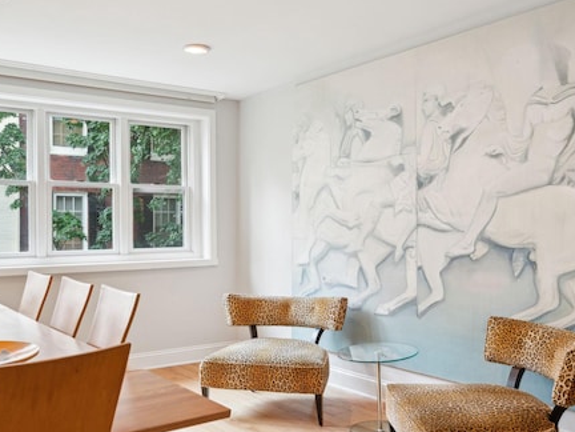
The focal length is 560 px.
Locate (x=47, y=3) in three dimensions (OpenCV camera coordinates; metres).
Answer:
(-1.24, -1.10, 2.91)

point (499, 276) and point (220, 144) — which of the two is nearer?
point (499, 276)

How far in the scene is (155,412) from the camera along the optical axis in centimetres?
138

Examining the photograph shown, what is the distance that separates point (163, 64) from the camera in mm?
4076

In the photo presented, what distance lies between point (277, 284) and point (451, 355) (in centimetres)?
181

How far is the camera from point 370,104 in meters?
3.91

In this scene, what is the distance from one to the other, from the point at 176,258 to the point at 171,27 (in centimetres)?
229

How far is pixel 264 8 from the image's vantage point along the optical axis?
3.05m

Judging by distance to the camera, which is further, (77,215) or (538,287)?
(77,215)

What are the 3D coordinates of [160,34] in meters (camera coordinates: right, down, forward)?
(-0.77, -1.10, 3.42)

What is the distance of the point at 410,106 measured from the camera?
11.9 feet

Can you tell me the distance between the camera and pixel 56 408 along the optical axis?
103cm

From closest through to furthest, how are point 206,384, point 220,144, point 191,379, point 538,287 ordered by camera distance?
point 538,287, point 206,384, point 191,379, point 220,144

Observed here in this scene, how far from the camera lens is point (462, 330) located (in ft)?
10.8

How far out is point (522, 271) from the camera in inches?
118

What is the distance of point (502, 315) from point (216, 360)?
5.59 ft

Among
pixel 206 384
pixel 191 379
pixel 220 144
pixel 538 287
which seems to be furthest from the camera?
pixel 220 144

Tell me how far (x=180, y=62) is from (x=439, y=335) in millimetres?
2550

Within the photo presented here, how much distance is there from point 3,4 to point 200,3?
1.02 meters

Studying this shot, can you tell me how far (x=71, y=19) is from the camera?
10.3 feet

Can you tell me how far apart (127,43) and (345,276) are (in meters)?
2.17

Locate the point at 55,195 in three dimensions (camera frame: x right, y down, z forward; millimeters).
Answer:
(-1870, -166, 4500)
